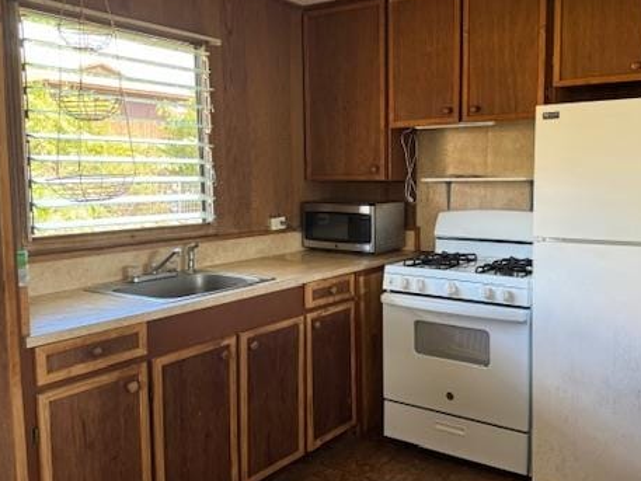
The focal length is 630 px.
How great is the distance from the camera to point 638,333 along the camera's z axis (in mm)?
2296

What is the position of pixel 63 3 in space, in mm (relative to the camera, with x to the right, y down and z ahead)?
(-968, -897, 2415)

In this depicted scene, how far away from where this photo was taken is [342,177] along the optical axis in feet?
11.5

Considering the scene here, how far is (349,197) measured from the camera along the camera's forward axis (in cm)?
379

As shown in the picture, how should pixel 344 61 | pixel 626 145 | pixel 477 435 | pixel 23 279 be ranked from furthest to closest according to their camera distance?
pixel 344 61, pixel 477 435, pixel 626 145, pixel 23 279

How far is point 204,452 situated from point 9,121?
1388mm

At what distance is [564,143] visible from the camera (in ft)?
7.90

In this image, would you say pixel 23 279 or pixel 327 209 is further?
pixel 327 209

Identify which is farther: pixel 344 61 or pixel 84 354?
pixel 344 61

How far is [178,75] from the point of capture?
2.89 m

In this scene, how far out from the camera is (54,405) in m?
1.91

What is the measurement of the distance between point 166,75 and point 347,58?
1.05 m

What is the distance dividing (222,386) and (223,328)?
223 millimetres

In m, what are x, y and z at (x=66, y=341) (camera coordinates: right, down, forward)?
(-0.75, 0.30, 1.93)

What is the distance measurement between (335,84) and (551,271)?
1636 mm

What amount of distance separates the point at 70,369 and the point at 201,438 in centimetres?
64

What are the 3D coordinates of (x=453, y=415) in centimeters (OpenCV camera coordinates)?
(61, 80, 285)

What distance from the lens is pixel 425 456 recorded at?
9.76ft

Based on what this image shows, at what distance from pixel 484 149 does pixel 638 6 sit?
103 cm

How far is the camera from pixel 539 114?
246cm

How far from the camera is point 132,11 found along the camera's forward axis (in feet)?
8.73

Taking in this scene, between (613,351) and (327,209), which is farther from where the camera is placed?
(327,209)

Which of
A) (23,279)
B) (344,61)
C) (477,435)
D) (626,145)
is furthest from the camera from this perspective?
(344,61)
